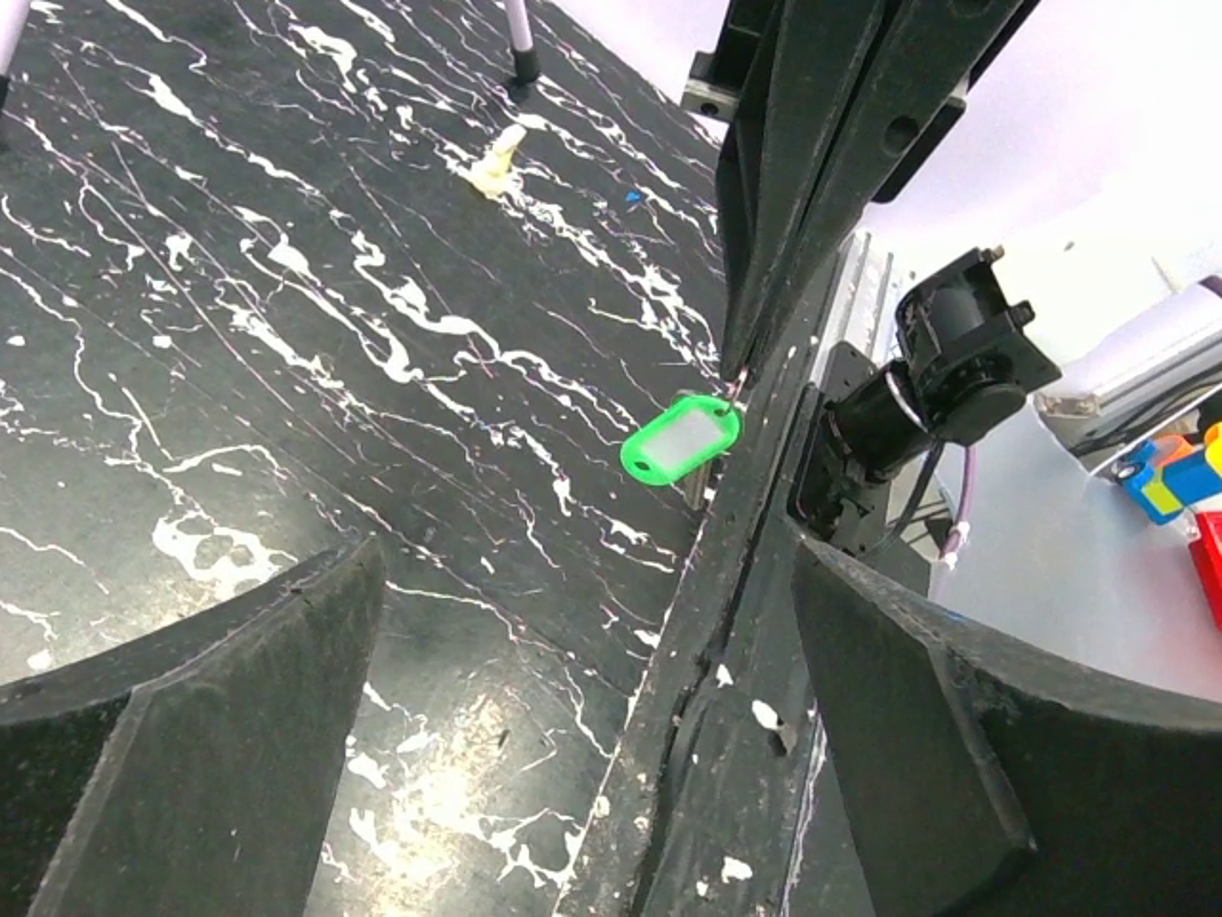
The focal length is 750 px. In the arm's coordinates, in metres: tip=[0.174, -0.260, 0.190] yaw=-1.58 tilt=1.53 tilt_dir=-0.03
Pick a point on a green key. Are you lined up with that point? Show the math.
Green key: at (697, 428)
Spot straight below the gripper: (362, 766)
Offset right in the picture: about 0.056 m
Offset up in the picture: about 0.080 m
Picture right, in the arm's axes = (cos(yaw), sin(yaw)) = (cos(-1.58), sin(-1.58)) = (-0.009, -1.000)
Picture up, in the arm's axes = (-sin(yaw), cos(yaw)) = (1.000, -0.009)
Move = offset right * picture right + offset up * picture up = 0.056 * (-0.009, -1.000) + 0.080 * (1.000, -0.009) = (0.079, -0.057) m
Goal = tip + move = (0.174, -0.260) + (0.079, -0.057) = (0.253, -0.317) m
Length of the move = sqrt(0.079^2 + (-0.057)^2) = 0.097 m
Lined up (within 0.02 m)? 0.097 >= 0.02, so no
